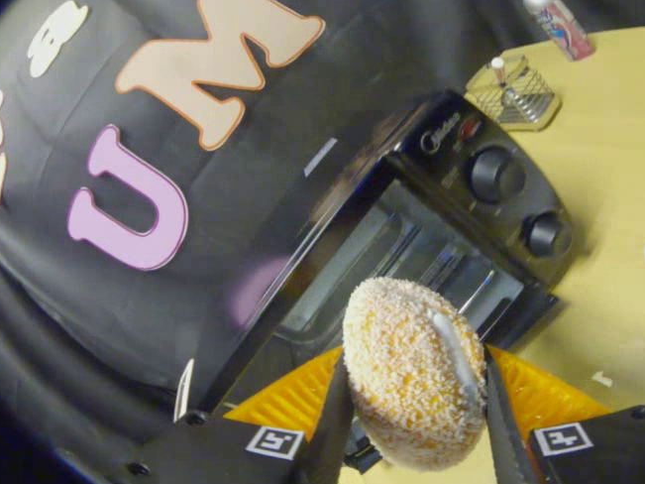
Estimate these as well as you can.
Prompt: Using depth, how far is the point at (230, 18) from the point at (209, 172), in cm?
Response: 37.0 centimetres

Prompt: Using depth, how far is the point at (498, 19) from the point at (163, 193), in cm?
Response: 91.3 centimetres

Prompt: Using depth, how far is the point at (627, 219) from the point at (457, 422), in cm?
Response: 25.2 centimetres

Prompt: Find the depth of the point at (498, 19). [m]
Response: 0.534 metres

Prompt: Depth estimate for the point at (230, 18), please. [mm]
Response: 495 millimetres

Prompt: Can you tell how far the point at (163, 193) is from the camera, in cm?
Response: 63.8 centimetres

